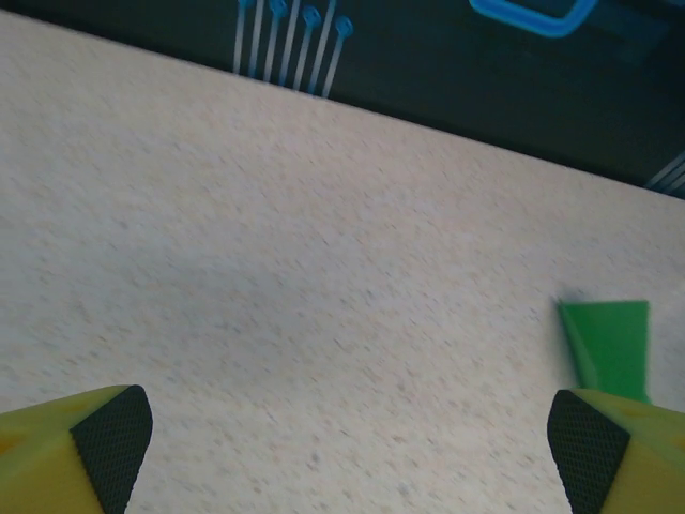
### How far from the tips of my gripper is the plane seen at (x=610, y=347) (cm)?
37.5

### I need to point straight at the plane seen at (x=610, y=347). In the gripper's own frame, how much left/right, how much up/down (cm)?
right 23.8, down 17.1

